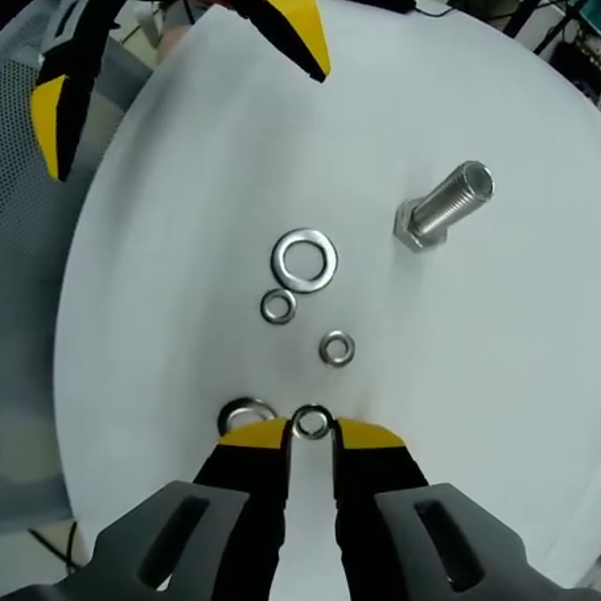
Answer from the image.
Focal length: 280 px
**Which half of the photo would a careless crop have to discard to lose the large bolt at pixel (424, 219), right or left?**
Right

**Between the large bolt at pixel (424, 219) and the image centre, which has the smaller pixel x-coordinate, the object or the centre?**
The centre

